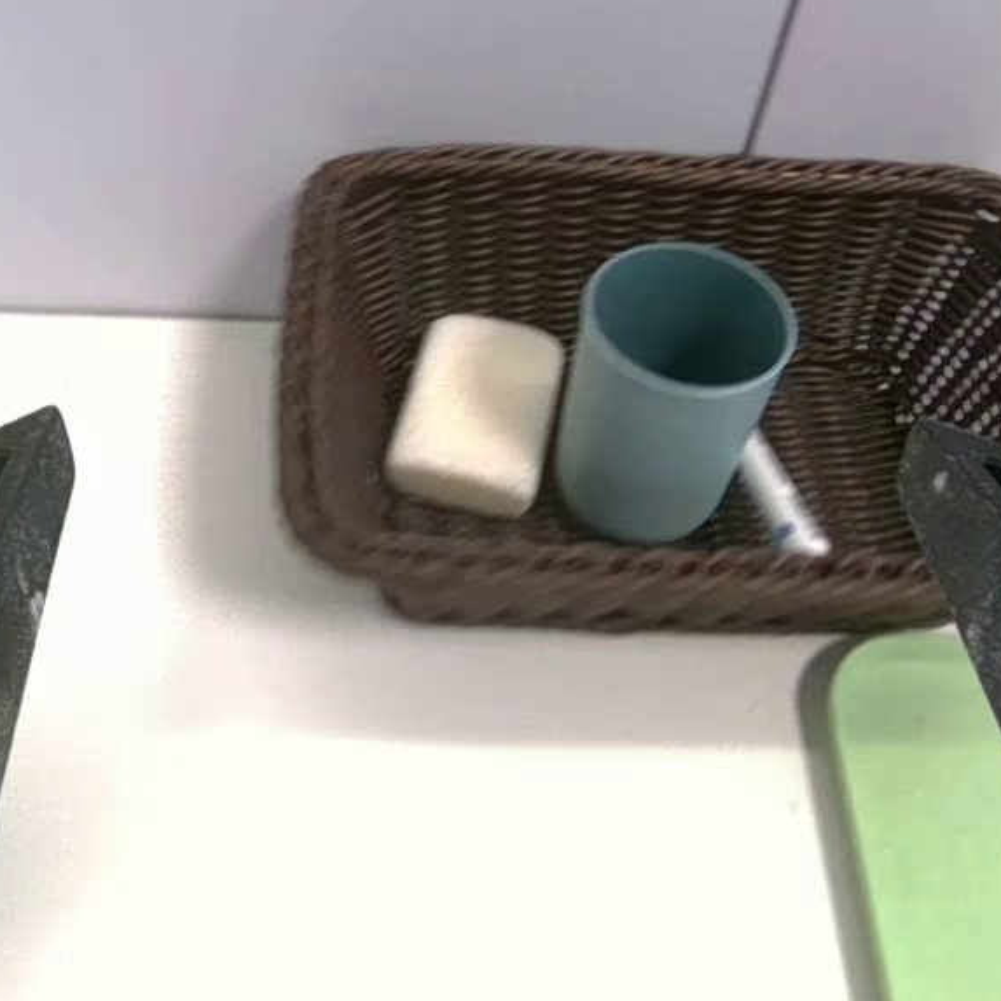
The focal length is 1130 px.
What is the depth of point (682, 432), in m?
0.408
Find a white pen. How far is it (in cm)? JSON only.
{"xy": [778, 495], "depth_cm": 48.5}
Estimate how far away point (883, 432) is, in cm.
50.8
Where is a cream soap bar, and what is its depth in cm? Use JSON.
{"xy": [477, 411], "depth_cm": 46.2}
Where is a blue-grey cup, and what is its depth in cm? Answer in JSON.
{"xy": [671, 388], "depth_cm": 39.3}
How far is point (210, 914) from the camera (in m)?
0.384
